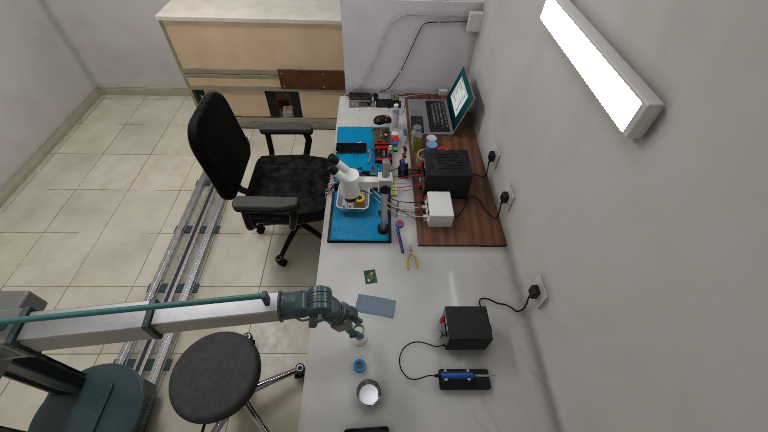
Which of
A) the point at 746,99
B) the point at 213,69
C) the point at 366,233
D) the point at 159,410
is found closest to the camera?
the point at 746,99

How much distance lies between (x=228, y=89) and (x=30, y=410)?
2332mm

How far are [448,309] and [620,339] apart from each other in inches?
19.47

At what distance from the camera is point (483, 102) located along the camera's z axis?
5.820 ft

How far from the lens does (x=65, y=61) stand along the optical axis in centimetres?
302.2

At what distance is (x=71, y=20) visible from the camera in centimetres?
291.2

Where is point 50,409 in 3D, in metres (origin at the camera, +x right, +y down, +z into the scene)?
(-1.410, 0.818, 1.486)

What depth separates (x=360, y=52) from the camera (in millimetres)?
1948

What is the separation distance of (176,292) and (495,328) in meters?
1.861

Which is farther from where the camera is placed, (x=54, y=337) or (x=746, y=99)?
(x=54, y=337)

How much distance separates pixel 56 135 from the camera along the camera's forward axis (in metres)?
2.931

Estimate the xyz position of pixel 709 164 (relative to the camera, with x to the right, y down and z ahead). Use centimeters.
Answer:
(53.4, -8.4, 57.6)

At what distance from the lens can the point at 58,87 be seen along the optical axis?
9.702 ft

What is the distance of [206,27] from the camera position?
8.188 ft

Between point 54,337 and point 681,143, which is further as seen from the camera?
point 54,337

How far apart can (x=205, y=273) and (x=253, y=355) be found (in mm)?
996

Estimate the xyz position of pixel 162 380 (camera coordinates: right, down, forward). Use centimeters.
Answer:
(-113.8, 84.5, 180.6)

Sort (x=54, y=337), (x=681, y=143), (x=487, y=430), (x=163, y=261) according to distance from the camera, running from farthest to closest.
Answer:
(x=163, y=261) → (x=487, y=430) → (x=54, y=337) → (x=681, y=143)

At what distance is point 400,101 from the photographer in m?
2.088

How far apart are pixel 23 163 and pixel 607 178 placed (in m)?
3.759

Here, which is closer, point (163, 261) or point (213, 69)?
point (163, 261)

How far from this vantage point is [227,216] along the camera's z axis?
2502mm

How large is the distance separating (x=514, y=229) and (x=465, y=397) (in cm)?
63.8
